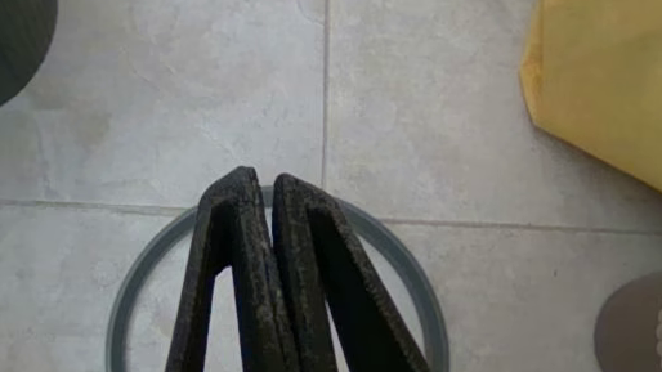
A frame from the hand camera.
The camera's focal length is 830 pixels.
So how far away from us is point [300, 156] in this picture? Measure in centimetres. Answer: 65.8 centimetres.
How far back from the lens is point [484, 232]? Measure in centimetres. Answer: 66.9 centimetres.
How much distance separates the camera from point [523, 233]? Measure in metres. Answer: 0.674 metres.
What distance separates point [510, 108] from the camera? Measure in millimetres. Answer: 691 millimetres.
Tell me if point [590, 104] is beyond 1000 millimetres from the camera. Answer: No.
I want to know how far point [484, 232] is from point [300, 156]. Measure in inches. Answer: 6.1 inches.
